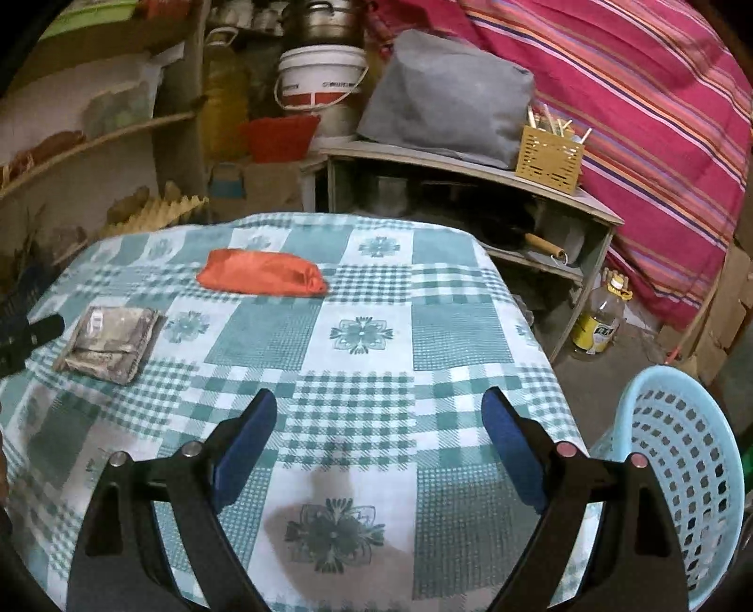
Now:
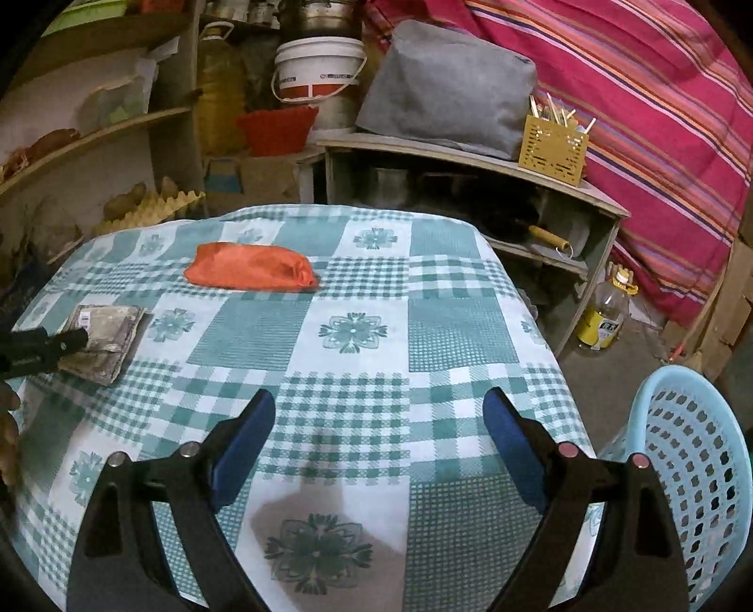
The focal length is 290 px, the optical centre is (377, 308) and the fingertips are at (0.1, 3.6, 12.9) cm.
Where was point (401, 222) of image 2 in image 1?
[403, 231]
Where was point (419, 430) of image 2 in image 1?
[424, 423]
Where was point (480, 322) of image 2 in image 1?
[478, 325]
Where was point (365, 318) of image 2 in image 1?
[372, 322]
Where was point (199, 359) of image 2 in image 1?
[216, 359]
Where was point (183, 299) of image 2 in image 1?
[197, 302]
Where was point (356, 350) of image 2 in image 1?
[365, 351]
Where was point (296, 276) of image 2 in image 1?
[307, 282]
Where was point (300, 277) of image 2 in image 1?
[310, 283]
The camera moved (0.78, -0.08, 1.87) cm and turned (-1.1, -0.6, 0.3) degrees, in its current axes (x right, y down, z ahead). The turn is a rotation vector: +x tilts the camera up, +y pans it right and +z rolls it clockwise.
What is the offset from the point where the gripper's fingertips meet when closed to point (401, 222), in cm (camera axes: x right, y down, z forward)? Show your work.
Match in image 1: (403, 231)
Lens distortion: small
Corrected for the turn = (403, 231) rotated by (1.1, 0.6, -0.3) degrees = (406, 225)
Shift in x = 406 − 401 = 5 px, too small to triangulate
Depth ≈ 35.3 cm
Right of the camera ≈ 3.0 cm
Down from the camera ≈ -10.8 cm
Offset = (right, down, depth) − fingertips = (3.0, -10.8, 35.3) − (0.1, 3.6, 12.9) = (2.9, -14.4, 22.4) cm
Is that point where the fingertips would close? no
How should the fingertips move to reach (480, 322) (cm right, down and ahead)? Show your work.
Match in image 1: (478, 325)
Lens distortion: small
Corrected for the turn = (478, 325) rotated by (1.1, 0.6, -0.3) degrees = (481, 319)
Shift in y = 319 − 322 = -3 px, too small to triangulate
Depth ≈ 22.1 cm
Right of the camera ≈ 8.2 cm
Down from the camera ≈ 1.1 cm
Offset = (right, down, depth) − fingertips = (8.2, 1.1, 22.1) − (0.1, 3.6, 12.9) = (8.1, -2.5, 9.2) cm
Is that point where the fingertips would close? no
